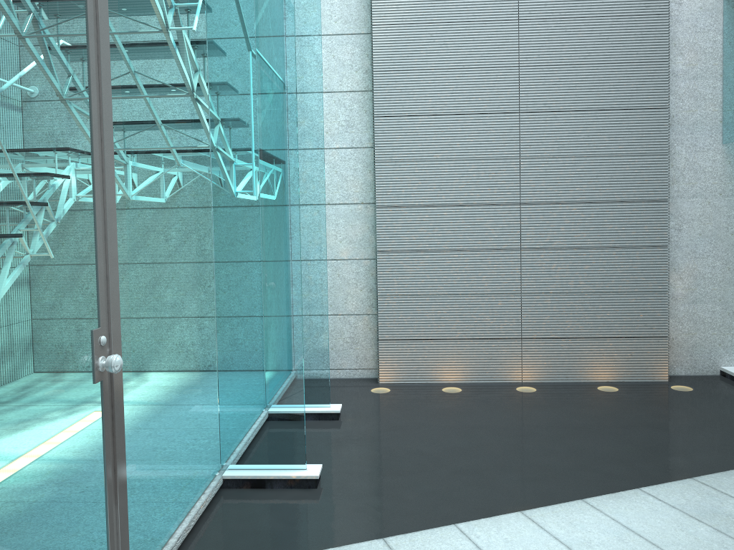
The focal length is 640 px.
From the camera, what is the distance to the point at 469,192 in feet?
14.3

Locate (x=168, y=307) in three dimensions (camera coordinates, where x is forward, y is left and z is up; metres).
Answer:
(2.20, 0.69, -0.19)

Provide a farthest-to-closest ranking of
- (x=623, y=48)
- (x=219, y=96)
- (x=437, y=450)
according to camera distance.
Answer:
(x=623, y=48)
(x=437, y=450)
(x=219, y=96)

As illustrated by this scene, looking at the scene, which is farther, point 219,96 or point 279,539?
point 219,96

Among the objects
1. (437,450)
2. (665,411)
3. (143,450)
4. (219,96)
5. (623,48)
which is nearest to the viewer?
(143,450)

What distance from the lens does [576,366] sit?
4392mm

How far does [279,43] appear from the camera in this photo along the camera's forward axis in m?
2.69

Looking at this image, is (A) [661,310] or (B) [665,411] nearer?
(B) [665,411]

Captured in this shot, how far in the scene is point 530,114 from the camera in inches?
170

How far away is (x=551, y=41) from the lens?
14.1 ft

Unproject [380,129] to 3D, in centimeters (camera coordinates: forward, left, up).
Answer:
(437, -10, 85)

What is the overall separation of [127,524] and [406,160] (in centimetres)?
308

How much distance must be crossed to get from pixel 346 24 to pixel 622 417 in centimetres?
316

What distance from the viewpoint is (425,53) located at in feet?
14.2

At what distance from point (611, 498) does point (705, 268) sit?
2.66m

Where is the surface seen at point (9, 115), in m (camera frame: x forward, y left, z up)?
(1.33, 0.75, 0.29)

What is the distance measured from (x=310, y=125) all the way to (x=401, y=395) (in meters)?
1.83

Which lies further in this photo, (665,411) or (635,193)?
(635,193)

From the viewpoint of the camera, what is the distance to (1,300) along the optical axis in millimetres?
1292

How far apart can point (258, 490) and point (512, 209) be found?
2.56 metres

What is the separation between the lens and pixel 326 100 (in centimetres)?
457

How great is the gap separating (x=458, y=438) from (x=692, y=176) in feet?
8.62

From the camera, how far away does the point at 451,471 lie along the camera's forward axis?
2.87 metres
